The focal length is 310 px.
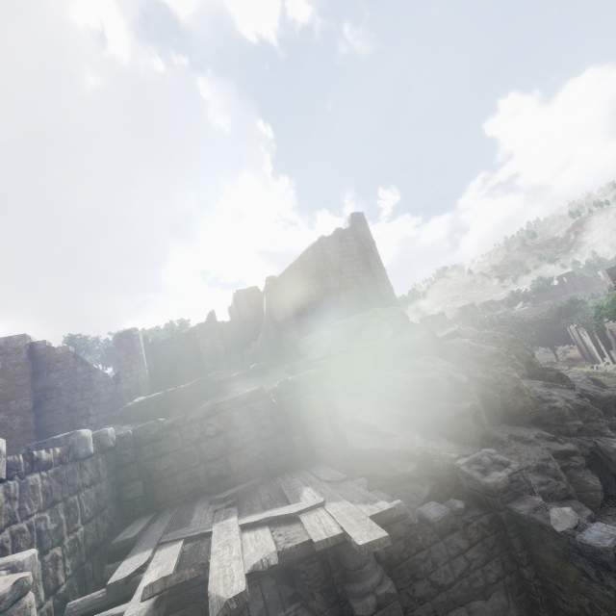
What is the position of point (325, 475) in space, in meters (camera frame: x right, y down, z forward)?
(0.35, 3.31, 6.07)

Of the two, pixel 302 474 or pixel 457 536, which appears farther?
pixel 457 536

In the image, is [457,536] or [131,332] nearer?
[457,536]

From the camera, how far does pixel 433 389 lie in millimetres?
13828

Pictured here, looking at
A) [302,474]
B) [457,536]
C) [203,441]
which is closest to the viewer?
[302,474]

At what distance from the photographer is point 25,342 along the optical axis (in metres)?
16.8

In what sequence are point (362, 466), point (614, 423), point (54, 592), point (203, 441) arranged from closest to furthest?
point (54, 592) < point (203, 441) < point (362, 466) < point (614, 423)

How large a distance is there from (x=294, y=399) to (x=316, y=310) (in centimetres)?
1609

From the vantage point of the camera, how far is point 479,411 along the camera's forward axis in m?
13.8

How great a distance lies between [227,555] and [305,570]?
449 centimetres

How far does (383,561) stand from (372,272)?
2143 centimetres

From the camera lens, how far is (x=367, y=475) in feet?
35.5

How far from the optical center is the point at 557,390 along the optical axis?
70.1ft

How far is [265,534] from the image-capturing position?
4.09 m

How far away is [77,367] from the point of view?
17.5 meters

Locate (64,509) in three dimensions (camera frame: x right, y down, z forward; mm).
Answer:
(-3416, 2823, 4312)

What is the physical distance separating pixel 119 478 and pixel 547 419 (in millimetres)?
19911

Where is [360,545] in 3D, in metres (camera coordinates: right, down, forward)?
(0.56, 2.55, 3.31)

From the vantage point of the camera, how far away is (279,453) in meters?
7.54

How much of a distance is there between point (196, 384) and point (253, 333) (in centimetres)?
1062

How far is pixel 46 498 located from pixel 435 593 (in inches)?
338

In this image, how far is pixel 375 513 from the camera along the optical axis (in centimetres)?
398

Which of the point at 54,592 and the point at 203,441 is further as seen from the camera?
the point at 203,441
